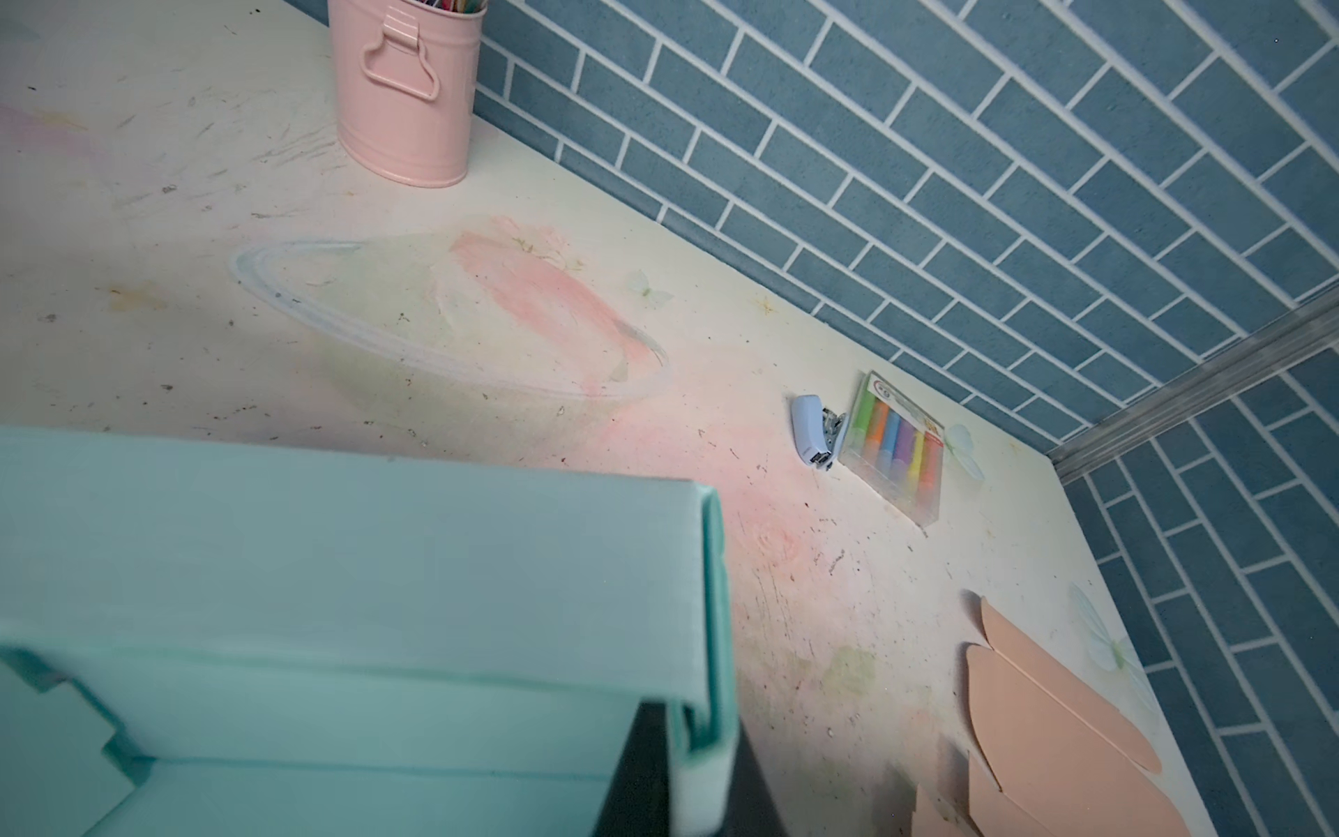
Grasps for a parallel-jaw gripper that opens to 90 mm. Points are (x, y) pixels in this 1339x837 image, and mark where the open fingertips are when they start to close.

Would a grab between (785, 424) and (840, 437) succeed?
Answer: Yes

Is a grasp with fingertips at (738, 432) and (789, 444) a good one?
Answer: No

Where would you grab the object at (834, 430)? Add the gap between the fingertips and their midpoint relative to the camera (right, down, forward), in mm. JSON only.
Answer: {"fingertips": [[791, 454], [838, 468]], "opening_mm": 51, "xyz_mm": [115, 20, 406]}

